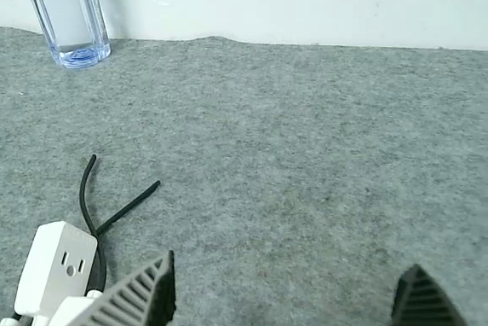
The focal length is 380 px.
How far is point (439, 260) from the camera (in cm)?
23.1
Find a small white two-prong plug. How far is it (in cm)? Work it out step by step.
Pixel: (60, 255)
Opposite edges: (24, 268), (85, 289)
Size in pixels = sqrt((85 - 24)^2 + (289 - 268)^2) = 65 px
Physical size ≈ 3.3 cm
Distance from the camera = focal length * physical size / size in pixels = 380 * 3.3 / 65 = 19.3 cm
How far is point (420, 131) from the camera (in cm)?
31.4
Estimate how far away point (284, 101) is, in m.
0.349
